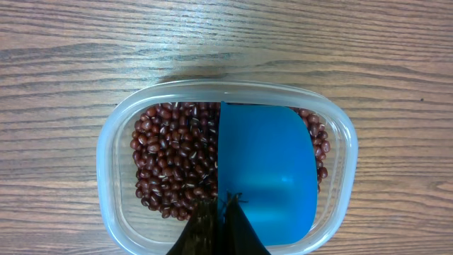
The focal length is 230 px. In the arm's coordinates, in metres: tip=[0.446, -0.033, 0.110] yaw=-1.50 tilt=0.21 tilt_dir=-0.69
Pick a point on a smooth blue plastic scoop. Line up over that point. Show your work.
Smooth blue plastic scoop: at (266, 156)
Going straight down, the gripper lands at: (211, 152)
Gap right in the picture ≈ 0.027 m
Gap up in the picture ≈ 0.010 m
Picture right, in the arm's axes = (cos(yaw), sin(yaw)) = (cos(-1.50), sin(-1.50)) = (0.071, -0.997)
Picture up, in the arm's axes = (-sin(yaw), cos(yaw)) = (0.997, 0.071)
Move = gap right × picture right + gap up × picture up = 0.027 × (0.071, -0.997) + 0.010 × (0.997, 0.071) = (0.012, -0.026) m
Goal = tip + move = (0.446, -0.033) + (0.012, -0.026) = (0.458, -0.059) m
Length of the move = √(0.012² + (-0.026)²) = 0.029 m
Lined up before the move (within 0.02 m)? 0.029 ≥ 0.02, so no
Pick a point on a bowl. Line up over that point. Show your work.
Bowl: at (158, 232)
Going straight down, the gripper lands at: (211, 152)
Gap right in the picture ≈ -0.051 m
Gap up in the picture ≈ -0.105 m
Picture right, in the arm's axes = (cos(yaw), sin(yaw)) = (cos(-1.50), sin(-1.50)) = (0.071, -0.997)
Picture up, in the arm's axes = (-sin(yaw), cos(yaw)) = (0.997, 0.071)
Move = gap right × picture right + gap up × picture up = -0.051 × (0.071, -0.997) + (-0.105) × (0.997, 0.071) = (-0.108, 0.043) m
Goal = tip + move = (0.446, -0.033) + (-0.108, 0.043) = (0.338, 0.010) m
Length of the move = √((-0.108)² + 0.043²) = 0.116 m
Lined up before the move (within 0.02 m)? 0.116 ≥ 0.02, so no
